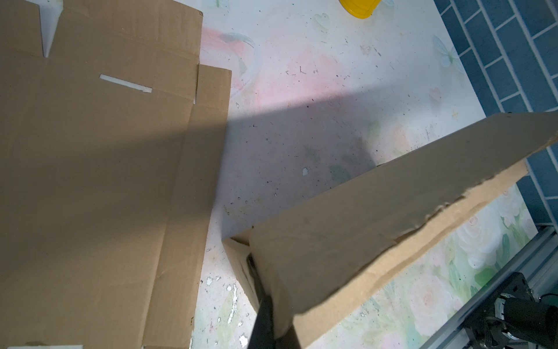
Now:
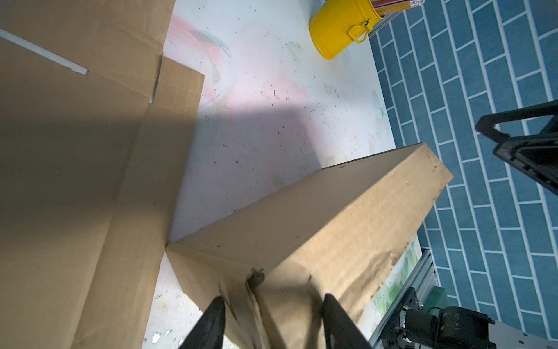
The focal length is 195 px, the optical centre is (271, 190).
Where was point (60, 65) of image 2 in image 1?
[134, 87]
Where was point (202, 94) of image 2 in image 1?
[232, 86]
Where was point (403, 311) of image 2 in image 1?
[500, 300]
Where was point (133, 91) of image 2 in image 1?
[179, 95]
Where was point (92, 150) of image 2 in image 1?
[156, 142]
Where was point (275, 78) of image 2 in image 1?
[300, 55]
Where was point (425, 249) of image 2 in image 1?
[544, 225]
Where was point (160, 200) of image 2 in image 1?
[204, 175]
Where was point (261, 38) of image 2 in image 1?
[282, 21]
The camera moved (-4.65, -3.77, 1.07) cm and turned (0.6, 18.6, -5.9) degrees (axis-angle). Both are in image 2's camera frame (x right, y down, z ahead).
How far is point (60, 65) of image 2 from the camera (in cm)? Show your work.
Same point in image 1: (134, 87)
Lens distortion: small, but non-square pixels can throw off triangulation
Depth ≈ 17.3 cm
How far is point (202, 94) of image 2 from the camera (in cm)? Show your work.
Same point in image 1: (232, 86)
Lens distortion: small, but non-square pixels can throw off triangulation
Depth ≈ 25.1 cm
